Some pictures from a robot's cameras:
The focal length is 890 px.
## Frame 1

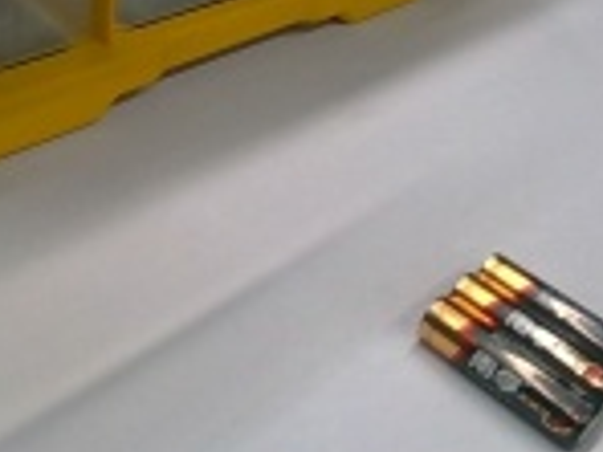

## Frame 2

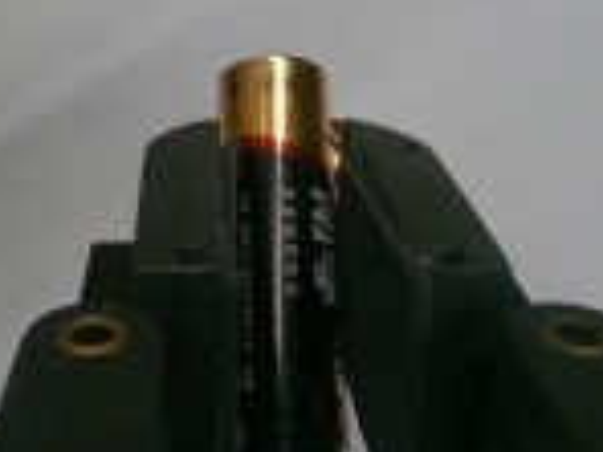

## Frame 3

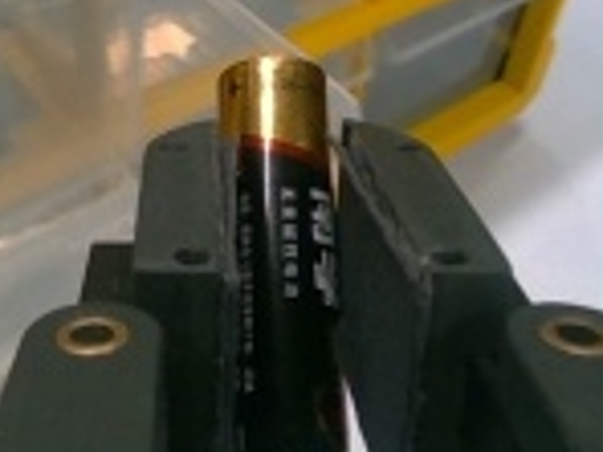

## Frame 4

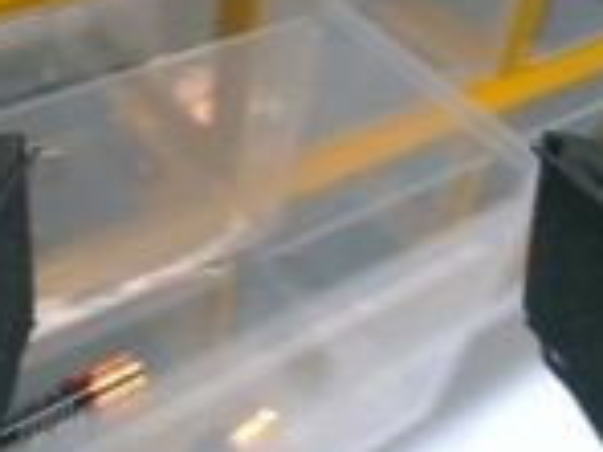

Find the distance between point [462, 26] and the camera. Somewhere near 29.4 centimeters.
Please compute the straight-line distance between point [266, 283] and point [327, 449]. 5.4 centimeters
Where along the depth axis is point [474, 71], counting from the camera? Looks like 31.9 centimeters.
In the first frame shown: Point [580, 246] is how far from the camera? Looks like 30.6 centimeters.
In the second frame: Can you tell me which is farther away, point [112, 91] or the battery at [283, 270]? Farther: point [112, 91]
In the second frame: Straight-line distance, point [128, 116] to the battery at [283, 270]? Straight line: 10.8 centimeters.
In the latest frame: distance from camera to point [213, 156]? Its depth is about 21.3 centimeters.
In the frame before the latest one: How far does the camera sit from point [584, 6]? Depth: 57.4 centimeters.
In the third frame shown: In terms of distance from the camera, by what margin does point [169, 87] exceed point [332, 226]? It's 14.9 centimeters deeper.
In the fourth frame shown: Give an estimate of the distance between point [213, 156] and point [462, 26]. ~11.9 centimeters
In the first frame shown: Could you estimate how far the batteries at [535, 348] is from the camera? 25.2 centimeters.
